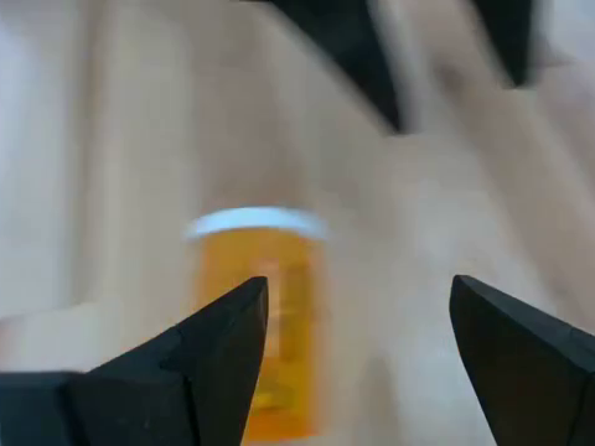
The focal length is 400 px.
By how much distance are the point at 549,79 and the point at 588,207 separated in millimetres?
83

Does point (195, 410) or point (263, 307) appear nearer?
point (195, 410)

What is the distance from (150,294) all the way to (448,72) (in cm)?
18.9

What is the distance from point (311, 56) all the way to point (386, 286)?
0.458 feet

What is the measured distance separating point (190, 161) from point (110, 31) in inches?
4.41

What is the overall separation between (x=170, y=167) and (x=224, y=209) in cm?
3.6

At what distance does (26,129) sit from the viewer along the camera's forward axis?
206 mm

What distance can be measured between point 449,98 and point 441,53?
0.04 metres

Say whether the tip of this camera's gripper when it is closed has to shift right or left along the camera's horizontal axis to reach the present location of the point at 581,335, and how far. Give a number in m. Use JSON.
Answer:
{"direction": "right", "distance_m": 0.032}

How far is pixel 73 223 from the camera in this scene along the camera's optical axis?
17.9 cm

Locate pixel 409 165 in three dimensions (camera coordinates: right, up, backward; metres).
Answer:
(0.054, 0.027, -0.188)

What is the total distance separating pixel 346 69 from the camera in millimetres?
143

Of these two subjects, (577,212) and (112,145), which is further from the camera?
(112,145)

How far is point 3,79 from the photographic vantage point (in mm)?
223

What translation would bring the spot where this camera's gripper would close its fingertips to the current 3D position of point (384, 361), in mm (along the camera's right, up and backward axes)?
(15, -32, -38)

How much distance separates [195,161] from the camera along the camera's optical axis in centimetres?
19.3

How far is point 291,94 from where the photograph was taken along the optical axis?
0.21 m

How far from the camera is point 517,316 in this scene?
0.07 meters

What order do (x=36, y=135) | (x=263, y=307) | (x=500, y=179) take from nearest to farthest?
(x=263, y=307) → (x=500, y=179) → (x=36, y=135)

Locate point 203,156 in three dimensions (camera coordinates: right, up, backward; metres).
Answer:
(-0.044, 0.032, -0.195)

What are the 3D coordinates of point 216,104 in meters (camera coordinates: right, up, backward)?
(-0.042, 0.061, -0.211)

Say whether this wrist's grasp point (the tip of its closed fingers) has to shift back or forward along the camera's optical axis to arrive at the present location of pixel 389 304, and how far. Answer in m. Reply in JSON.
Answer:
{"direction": "forward", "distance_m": 0.049}

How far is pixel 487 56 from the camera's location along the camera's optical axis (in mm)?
224

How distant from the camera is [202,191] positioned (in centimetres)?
18.5

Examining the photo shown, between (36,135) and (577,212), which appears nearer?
(577,212)

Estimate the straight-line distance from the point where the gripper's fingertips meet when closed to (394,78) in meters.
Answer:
0.08

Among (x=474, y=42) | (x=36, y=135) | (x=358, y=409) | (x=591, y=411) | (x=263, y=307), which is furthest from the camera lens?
(x=474, y=42)
